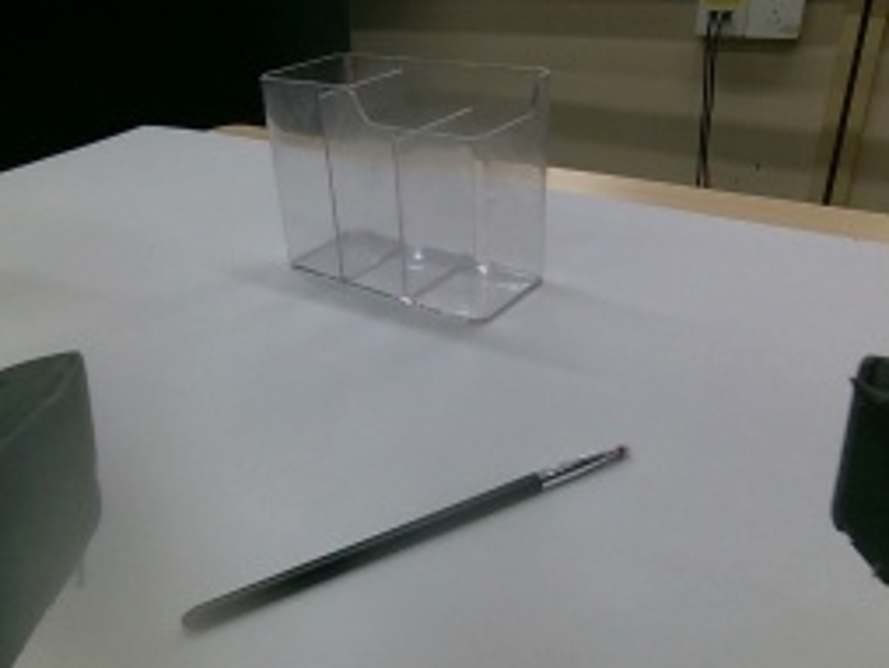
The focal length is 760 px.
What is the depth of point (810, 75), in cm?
132.8
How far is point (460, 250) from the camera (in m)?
0.325
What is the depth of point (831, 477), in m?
0.237
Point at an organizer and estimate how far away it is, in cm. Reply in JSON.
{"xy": [407, 134], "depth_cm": 31.5}
